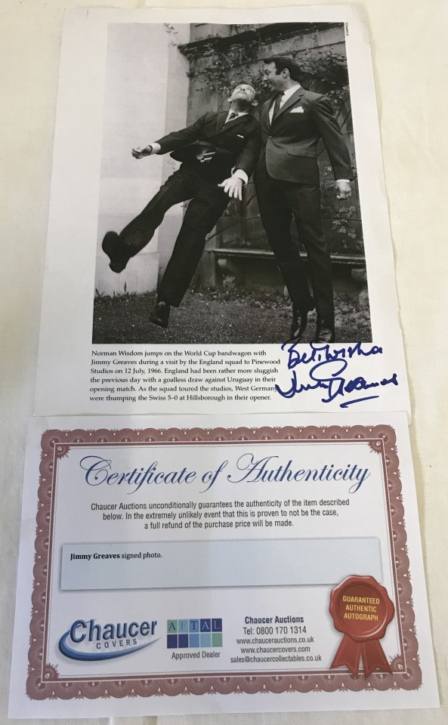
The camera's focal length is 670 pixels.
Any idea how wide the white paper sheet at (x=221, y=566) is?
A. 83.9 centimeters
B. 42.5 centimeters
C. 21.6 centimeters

C

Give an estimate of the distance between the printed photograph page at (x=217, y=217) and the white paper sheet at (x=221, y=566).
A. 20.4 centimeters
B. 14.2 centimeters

A

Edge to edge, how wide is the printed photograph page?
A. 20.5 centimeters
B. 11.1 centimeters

A

